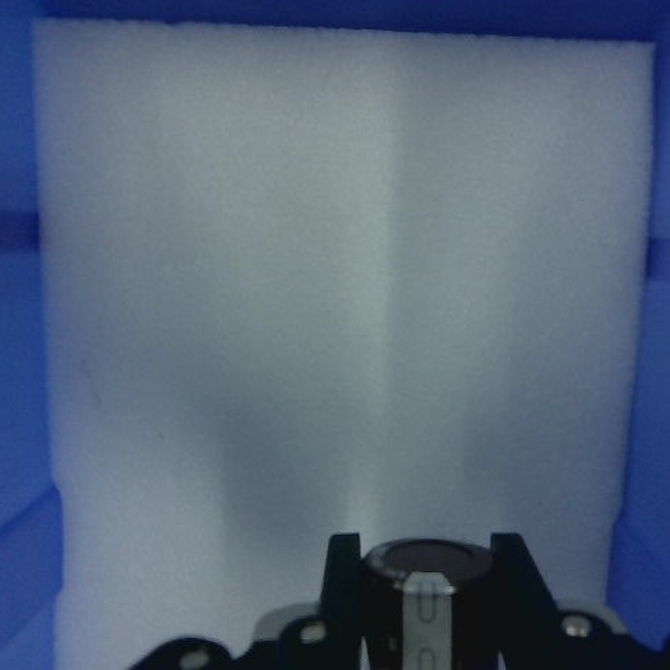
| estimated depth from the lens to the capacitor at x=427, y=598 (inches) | 4.9 |
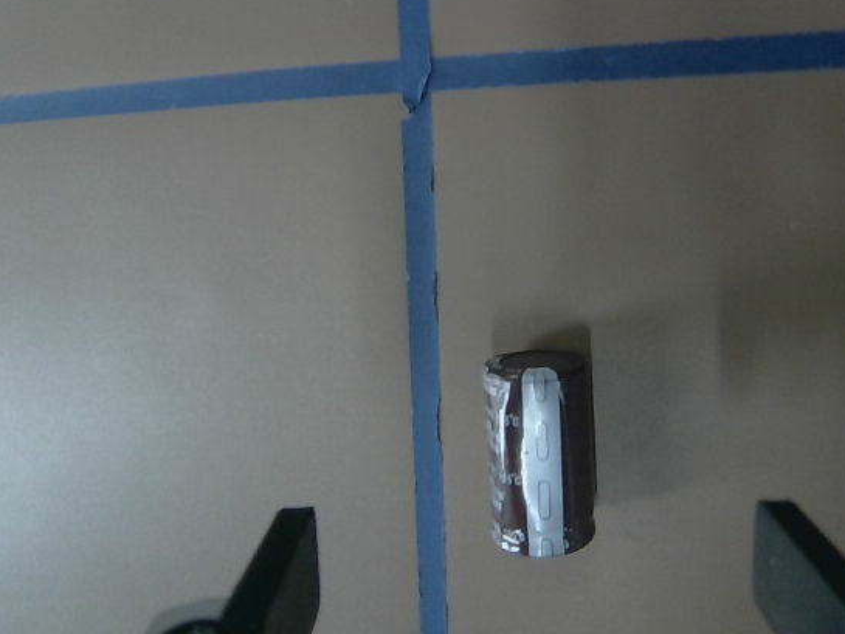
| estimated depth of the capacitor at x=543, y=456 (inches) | 7.6 |
